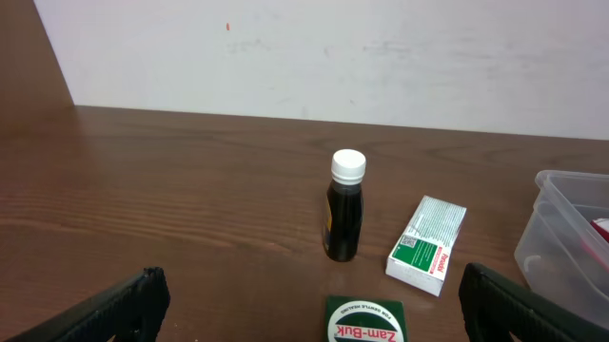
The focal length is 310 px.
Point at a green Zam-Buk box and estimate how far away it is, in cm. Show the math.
Location: (363, 319)
Edge pixels: (325, 318), (403, 318)
Size in pixels = 403 - 325 = 78 px
Actual size: about 6.1 cm
Depth = focal length * actual size / size in pixels = 310 * 6.1 / 78 = 24.2 cm
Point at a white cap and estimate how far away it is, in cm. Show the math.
Location: (347, 160)
Edge pixels: (346, 184), (351, 149)
Size in pixels = sqrt((351 - 346)^2 + (184 - 149)^2) = 35 px
Actual size: about 3.1 cm
Depth = focal length * actual size / size in pixels = 310 * 3.1 / 35 = 27.5 cm
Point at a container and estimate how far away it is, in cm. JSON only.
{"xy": [561, 255], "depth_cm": 25.2}
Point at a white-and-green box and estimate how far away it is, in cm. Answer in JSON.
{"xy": [420, 256], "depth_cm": 28.7}
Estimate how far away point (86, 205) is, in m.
0.378
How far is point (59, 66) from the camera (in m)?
0.614
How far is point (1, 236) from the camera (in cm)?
33.3
